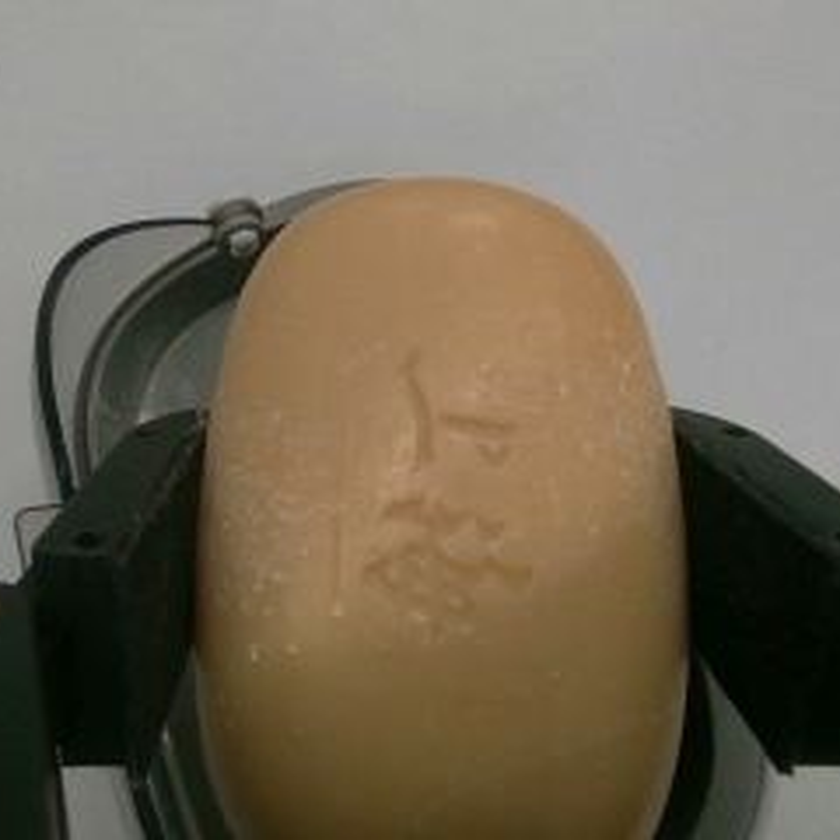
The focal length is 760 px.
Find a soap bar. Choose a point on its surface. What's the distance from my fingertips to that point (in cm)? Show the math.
Where the fingertips would meet: pixel (415, 470), depth ≈ 11.4 cm
Soap bar: pixel (439, 561), depth ≈ 7.3 cm
Forward = object depth - fingertip depth = 7.3 - 11.4 = -4.1 cm
Right of the fingertips ≈ -0.1 cm
Down from the fingertips ≈ 0.6 cm
Straight-line distance = sqrt(forward^2 + right^2 + down^2) = sqrt((-4.1)^2 + (-0.1)^2 + 0.6^2) = 4.1 cm
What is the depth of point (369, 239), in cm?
8.8
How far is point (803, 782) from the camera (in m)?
0.139
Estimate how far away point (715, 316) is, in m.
0.184
